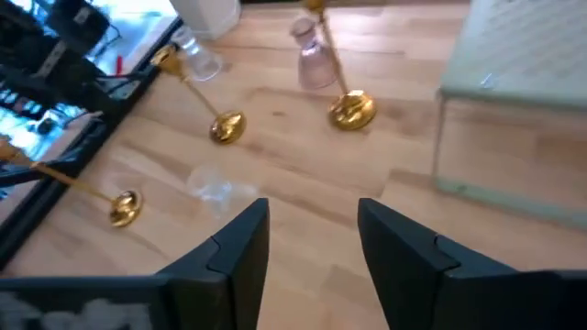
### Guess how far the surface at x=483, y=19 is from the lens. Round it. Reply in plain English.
The distance between the lens and the surface at x=483, y=19 is 9 inches.

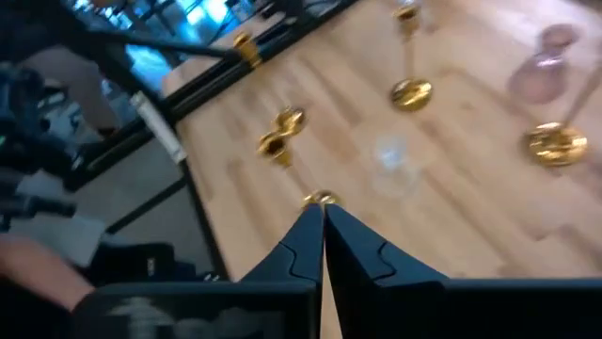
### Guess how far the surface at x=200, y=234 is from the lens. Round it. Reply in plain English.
The distance between the lens and the surface at x=200, y=234 is 20 inches.

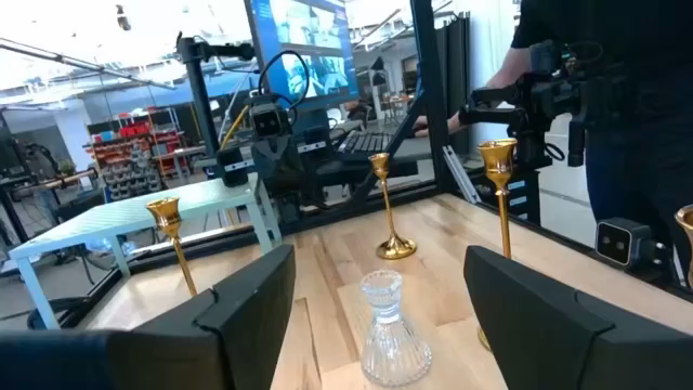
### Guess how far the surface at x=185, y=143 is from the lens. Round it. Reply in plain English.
The distance between the lens and the surface at x=185, y=143 is 145 inches.

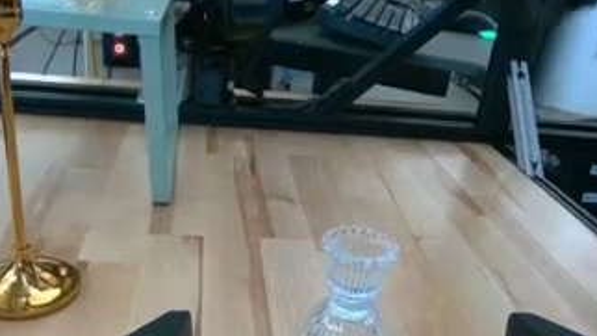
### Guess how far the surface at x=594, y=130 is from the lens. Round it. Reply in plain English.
The distance between the lens and the surface at x=594, y=130 is 31 inches.

